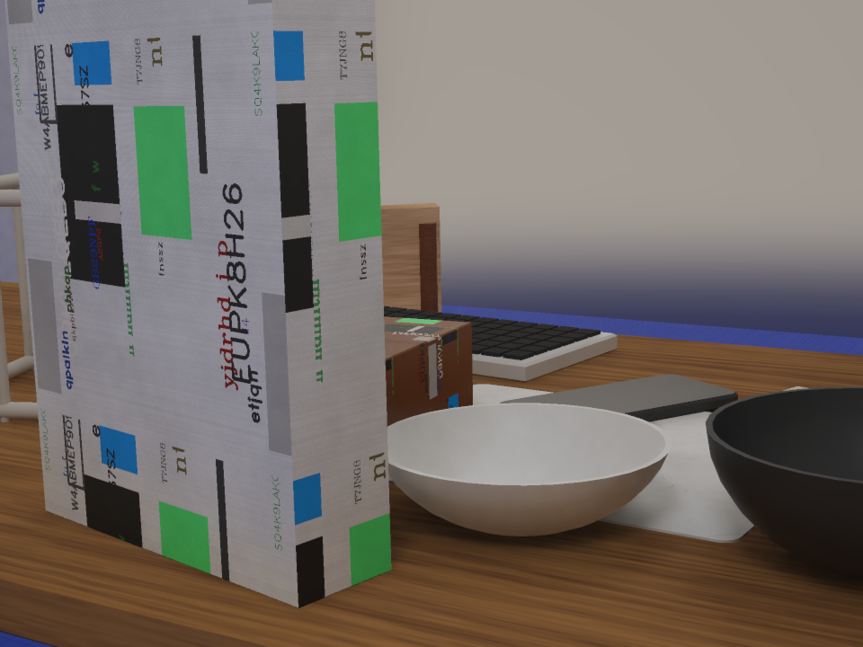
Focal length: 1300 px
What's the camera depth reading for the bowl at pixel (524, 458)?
I'd say 686 mm.
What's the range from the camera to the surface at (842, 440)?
About 638 mm.
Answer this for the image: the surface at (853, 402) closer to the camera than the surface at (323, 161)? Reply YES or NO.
NO
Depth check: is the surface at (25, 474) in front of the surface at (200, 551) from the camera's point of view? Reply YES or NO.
NO
